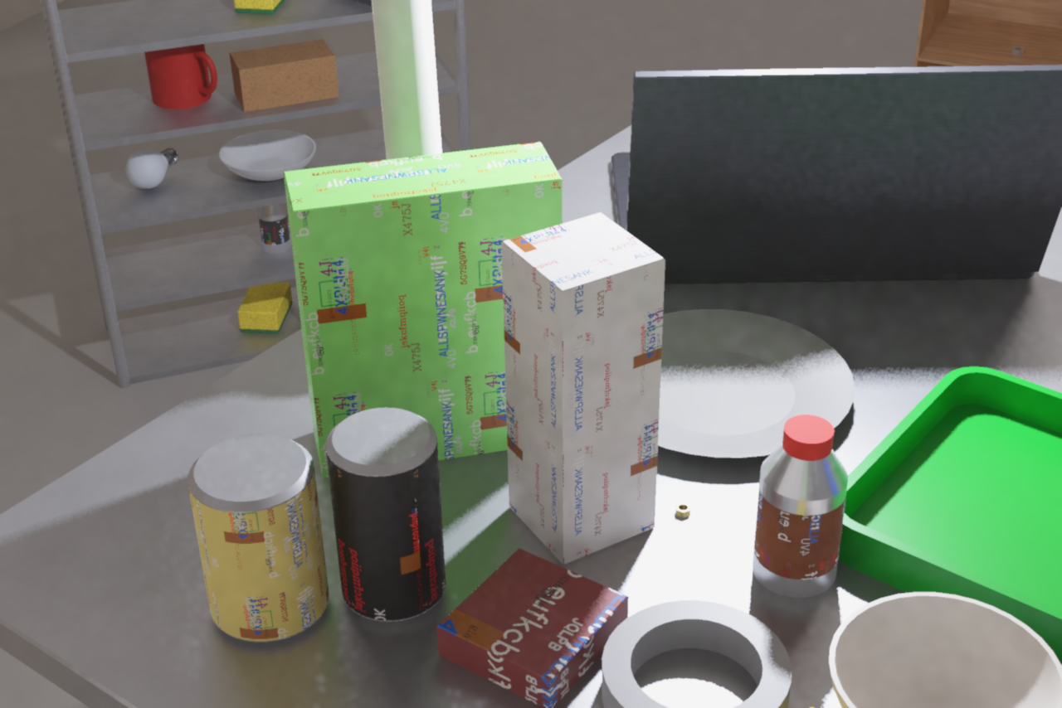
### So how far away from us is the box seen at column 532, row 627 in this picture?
89.4 cm

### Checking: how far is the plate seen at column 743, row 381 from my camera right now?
114.6 cm

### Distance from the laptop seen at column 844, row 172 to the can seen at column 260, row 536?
56.4 cm

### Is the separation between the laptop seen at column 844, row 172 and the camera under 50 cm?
No

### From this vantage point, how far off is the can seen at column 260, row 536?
87.3 cm

